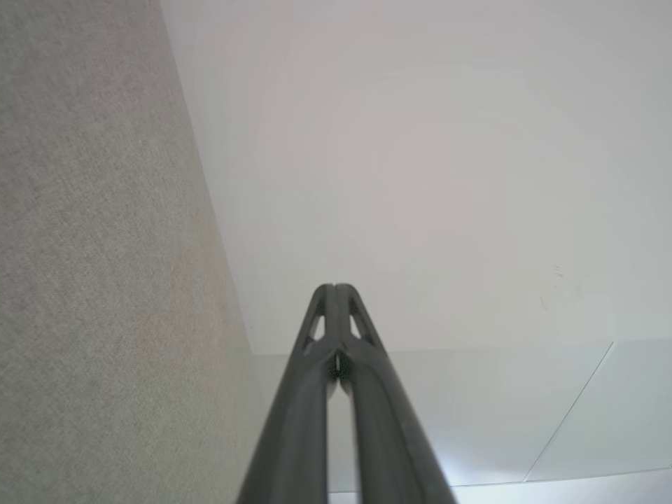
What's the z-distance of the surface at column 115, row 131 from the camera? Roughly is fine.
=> The depth is 0.23 metres.
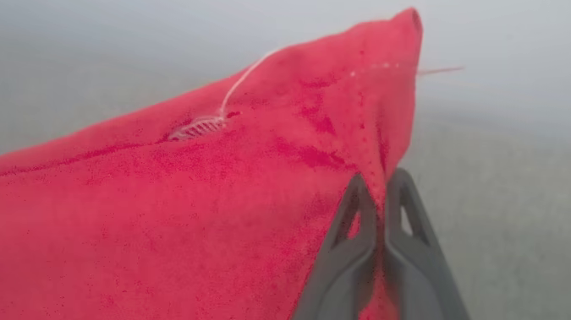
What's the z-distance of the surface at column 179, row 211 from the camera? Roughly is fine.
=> The depth is 0.21 metres.
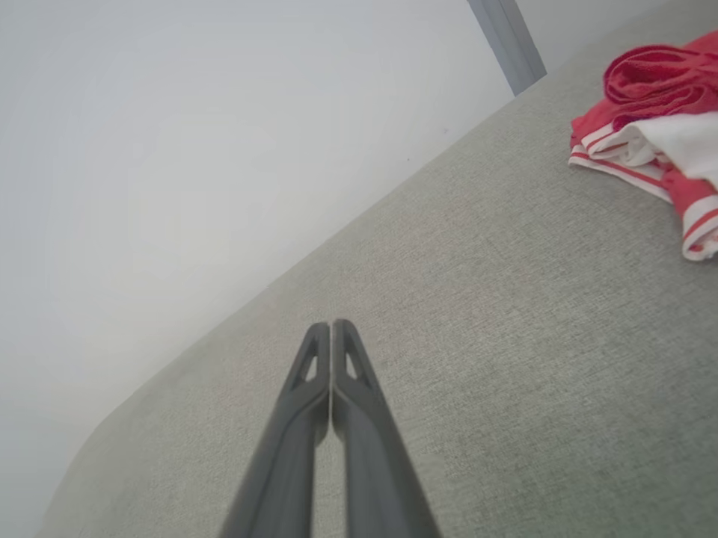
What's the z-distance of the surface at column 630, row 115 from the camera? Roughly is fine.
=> The depth is 0.21 metres.
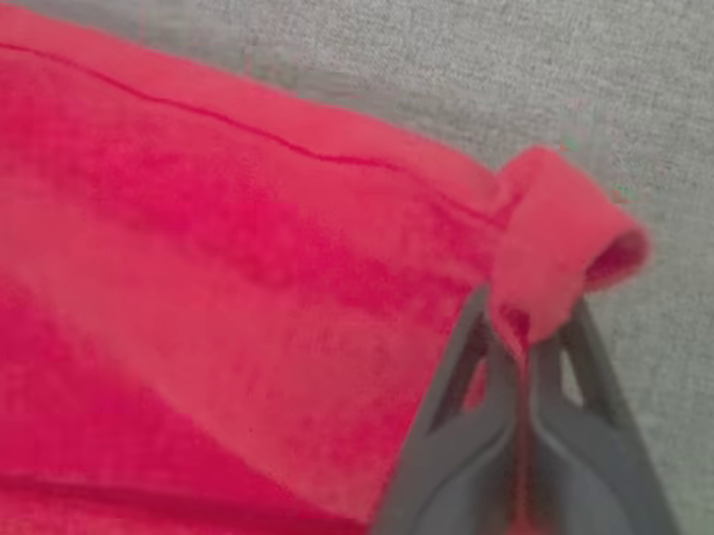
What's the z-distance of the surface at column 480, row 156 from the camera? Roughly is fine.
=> The depth is 0.19 metres.
